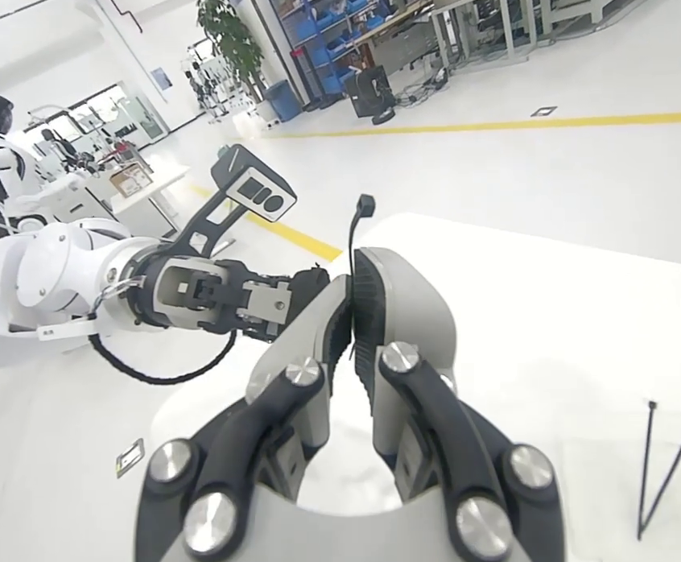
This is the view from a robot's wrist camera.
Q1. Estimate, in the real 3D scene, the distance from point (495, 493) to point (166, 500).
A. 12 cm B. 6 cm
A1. B

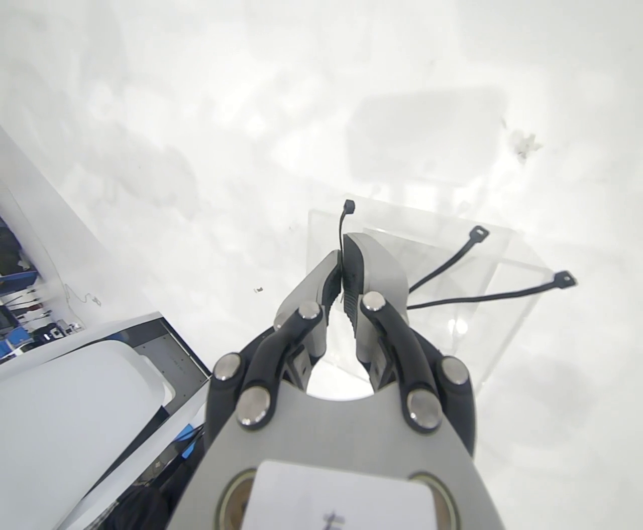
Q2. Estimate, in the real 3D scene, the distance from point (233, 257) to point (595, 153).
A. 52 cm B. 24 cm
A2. B

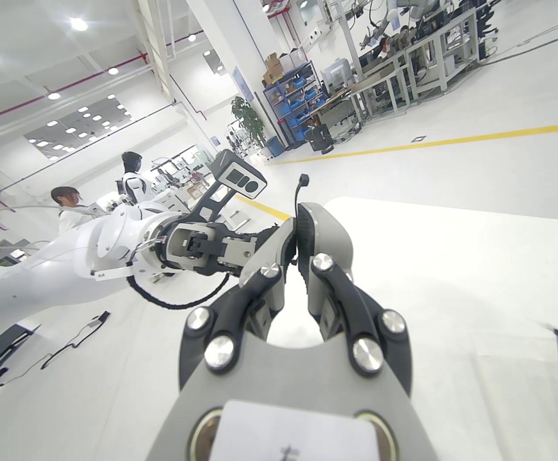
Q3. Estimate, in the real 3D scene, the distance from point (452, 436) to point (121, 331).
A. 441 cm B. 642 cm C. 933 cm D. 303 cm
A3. D

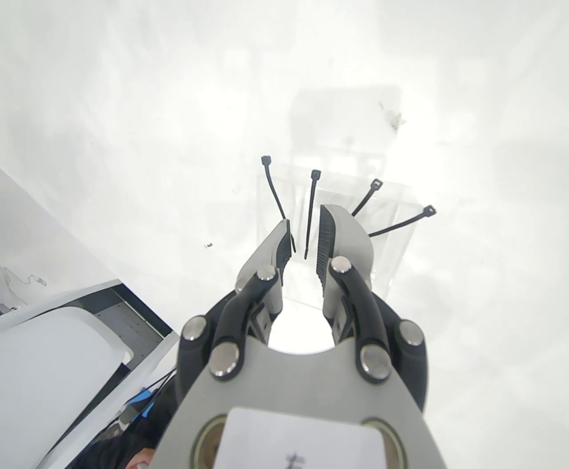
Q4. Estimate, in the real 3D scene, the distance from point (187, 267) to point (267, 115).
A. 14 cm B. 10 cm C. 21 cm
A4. C

